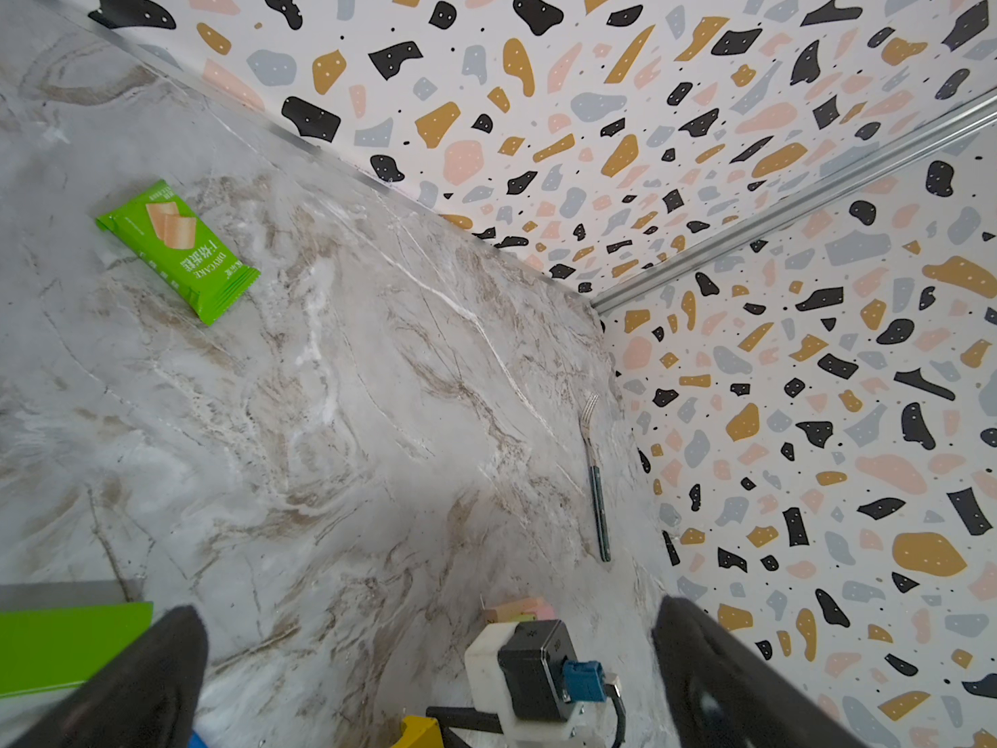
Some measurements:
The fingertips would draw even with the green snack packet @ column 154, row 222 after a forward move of 23.4 cm.
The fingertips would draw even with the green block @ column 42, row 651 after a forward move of 6.3 cm.
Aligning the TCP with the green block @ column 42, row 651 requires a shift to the left.
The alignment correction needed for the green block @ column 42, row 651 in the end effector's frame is 16.3 cm left and 9.6 cm down.
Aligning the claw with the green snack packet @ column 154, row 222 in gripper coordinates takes 17.0 cm left and 3.8 cm up.
